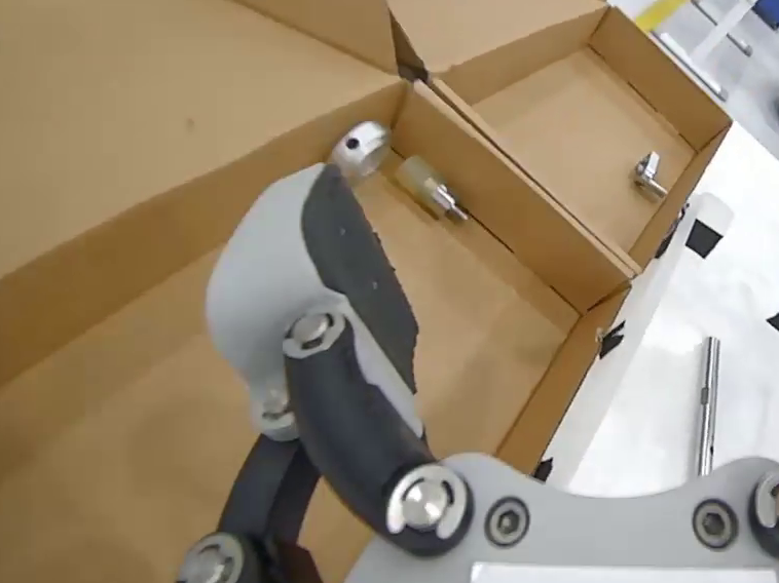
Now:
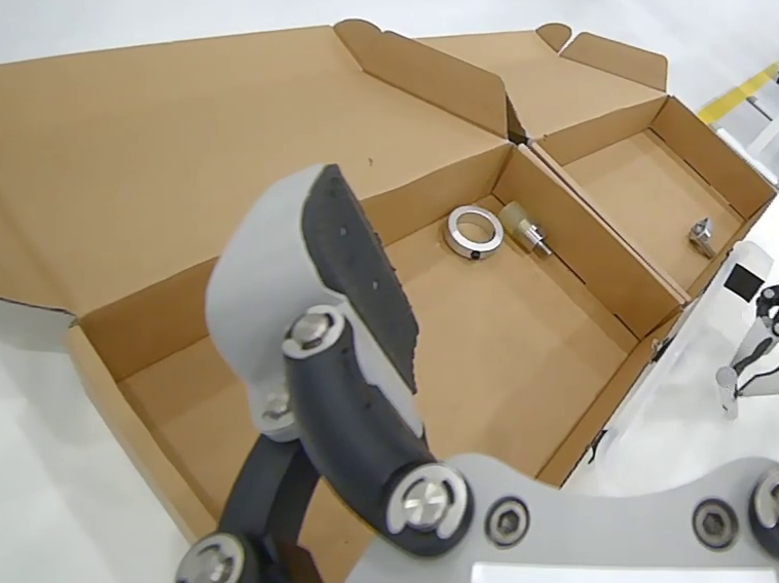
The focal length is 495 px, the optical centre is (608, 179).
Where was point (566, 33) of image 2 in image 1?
out of view
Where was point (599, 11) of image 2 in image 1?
out of view
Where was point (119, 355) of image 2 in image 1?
out of view
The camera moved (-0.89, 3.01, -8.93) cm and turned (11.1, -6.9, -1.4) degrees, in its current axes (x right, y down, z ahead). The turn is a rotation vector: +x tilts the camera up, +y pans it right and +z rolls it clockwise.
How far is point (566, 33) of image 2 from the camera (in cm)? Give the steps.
Match in image 1: out of view, so can't triangulate
Estimated depth ≈ 78.7 cm
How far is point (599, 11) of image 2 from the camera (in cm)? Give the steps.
Match in image 1: out of view, so can't triangulate
Estimated depth ≈ 271.5 cm
